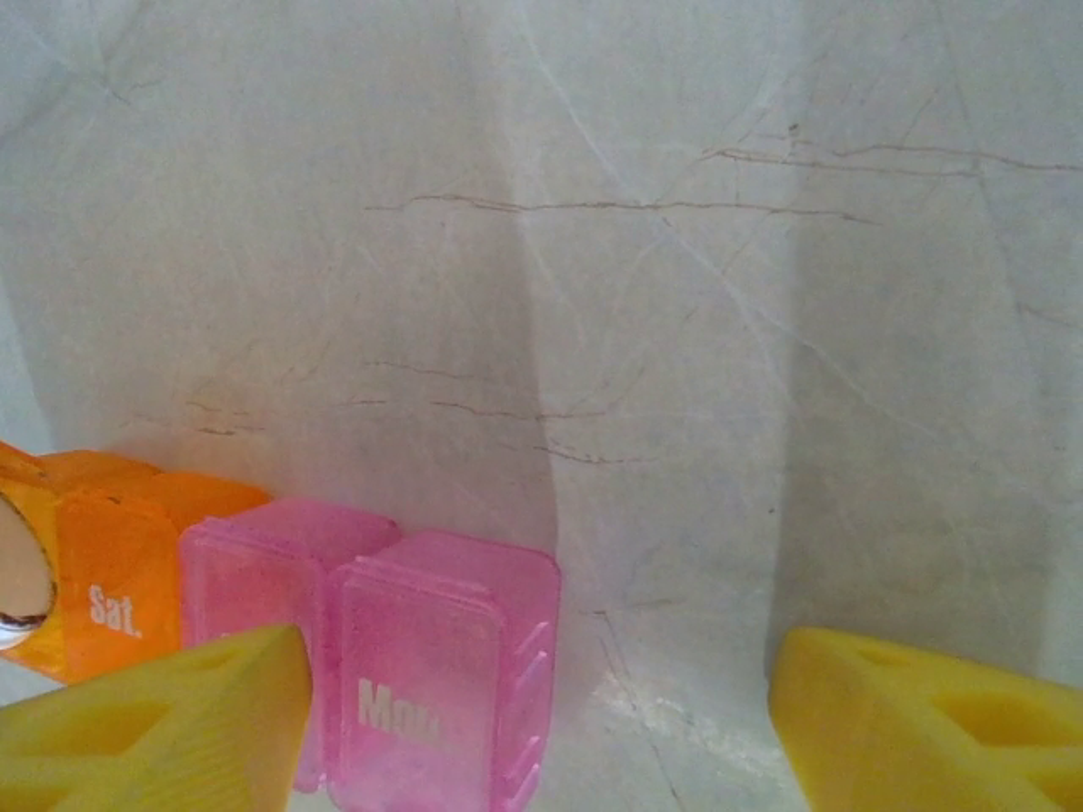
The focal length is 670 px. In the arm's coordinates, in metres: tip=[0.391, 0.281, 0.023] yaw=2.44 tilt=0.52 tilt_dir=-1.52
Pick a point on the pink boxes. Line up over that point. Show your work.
Pink boxes: pixel (425, 662)
Spot straight below the gripper: (544, 658)
Offset right in the picture ≈ -0.014 m
Offset up in the picture ≈ 0.001 m
Picture right, in the arm's axes = (cos(yaw), sin(yaw)) = (cos(2.44), sin(2.44)) = (-0.764, 0.645)
Picture up, in the arm's axes = (-sin(yaw), cos(yaw)) = (-0.645, -0.764)
Move = offset right · picture right + offset up · picture up = -0.014 · (-0.764, 0.645) + 0.001 · (-0.645, -0.764) = (0.010, -0.010) m
Target = tip + move = (0.391, 0.281) + (0.010, -0.010) = (0.401, 0.271) m
Distance to move = √(0.010² + (-0.010)²) = 0.014 m
Already lined up (within 0.02 m)? 0.014 < 0.02, so yes
